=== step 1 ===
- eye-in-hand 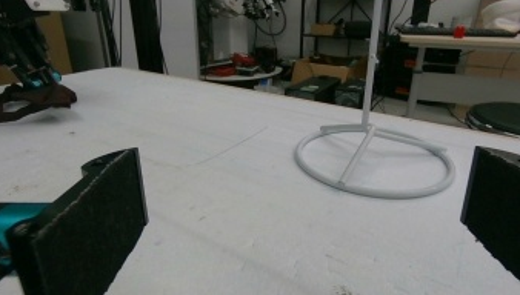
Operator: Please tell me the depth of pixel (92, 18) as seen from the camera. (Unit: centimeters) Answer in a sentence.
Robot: Along the camera's viewing axis, pixel (92, 18) is 209cm out.
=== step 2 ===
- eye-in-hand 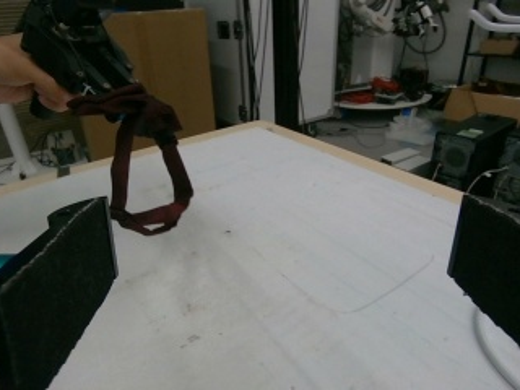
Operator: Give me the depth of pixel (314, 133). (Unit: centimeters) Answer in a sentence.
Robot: By my estimate, pixel (314, 133) is 266cm from the camera.
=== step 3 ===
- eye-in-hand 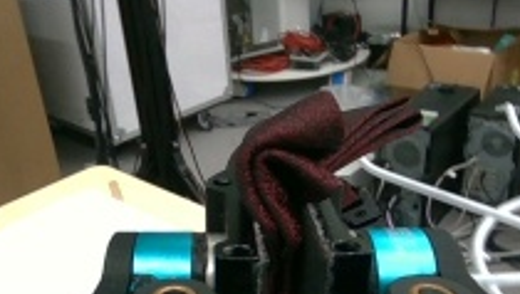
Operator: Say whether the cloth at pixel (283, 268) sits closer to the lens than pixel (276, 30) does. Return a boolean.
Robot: True
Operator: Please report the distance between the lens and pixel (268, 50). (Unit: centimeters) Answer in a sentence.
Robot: Relative to the camera, pixel (268, 50) sits at a depth of 306cm.
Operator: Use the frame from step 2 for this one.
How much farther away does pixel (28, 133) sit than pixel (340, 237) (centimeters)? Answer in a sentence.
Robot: The depth gap between pixel (340, 237) and the farther pixel (28, 133) is 177cm.
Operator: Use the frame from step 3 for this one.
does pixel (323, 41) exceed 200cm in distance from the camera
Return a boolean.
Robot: True
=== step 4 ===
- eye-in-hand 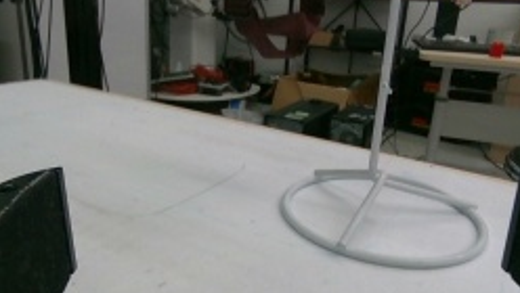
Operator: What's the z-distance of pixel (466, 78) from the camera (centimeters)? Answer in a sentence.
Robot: Seen from the camera, pixel (466, 78) lies at a depth of 252cm.
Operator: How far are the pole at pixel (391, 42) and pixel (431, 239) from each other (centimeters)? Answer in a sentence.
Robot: Measured point to point, the pole at pixel (391, 42) and pixel (431, 239) are 13cm apart.
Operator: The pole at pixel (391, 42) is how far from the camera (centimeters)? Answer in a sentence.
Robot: Measured from the camera, the pole at pixel (391, 42) is 29cm away.
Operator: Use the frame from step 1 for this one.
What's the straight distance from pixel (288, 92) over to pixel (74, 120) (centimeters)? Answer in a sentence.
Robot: The Euclidean distance from pixel (288, 92) to pixel (74, 120) measures 137cm.
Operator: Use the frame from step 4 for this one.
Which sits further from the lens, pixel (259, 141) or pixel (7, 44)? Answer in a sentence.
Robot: Between pixel (259, 141) and pixel (7, 44), the one that lies farther from the camera is pixel (7, 44).
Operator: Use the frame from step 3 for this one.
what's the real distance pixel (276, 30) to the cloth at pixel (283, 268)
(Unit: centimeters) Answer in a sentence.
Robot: The vector from pixel (276, 30) to the cloth at pixel (283, 268) has a length of 316cm.
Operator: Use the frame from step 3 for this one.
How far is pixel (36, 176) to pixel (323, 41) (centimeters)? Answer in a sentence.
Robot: Pixel (36, 176) and pixel (323, 41) sit about 182cm from each other.
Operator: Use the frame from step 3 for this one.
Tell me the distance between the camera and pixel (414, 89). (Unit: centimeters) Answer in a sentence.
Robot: From the lens, pixel (414, 89) is about 268cm away.
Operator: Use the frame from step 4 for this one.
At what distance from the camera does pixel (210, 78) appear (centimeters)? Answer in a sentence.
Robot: Pixel (210, 78) has a depth from the camera of 312cm.
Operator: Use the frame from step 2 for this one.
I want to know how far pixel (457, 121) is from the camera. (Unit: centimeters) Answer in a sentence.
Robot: Pixel (457, 121) lies at roughly 250cm from the camera.
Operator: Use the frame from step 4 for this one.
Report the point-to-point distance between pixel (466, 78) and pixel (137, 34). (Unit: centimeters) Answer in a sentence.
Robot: The real-world distance between pixel (466, 78) and pixel (137, 34) is approximately 184cm.
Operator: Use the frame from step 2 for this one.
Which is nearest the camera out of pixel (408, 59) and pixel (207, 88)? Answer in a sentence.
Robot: Checking pixel (408, 59) against pixel (207, 88), the one with less depth is pixel (207, 88).
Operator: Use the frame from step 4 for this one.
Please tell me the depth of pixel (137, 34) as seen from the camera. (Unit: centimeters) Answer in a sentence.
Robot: The z-distance from the camera to pixel (137, 34) is 261cm.
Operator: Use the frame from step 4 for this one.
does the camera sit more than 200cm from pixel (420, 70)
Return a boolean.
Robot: True
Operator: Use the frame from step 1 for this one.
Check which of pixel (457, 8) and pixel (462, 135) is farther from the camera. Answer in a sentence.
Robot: In terms of distance to the camera, between pixel (457, 8) and pixel (462, 135) the larger belongs to pixel (457, 8).
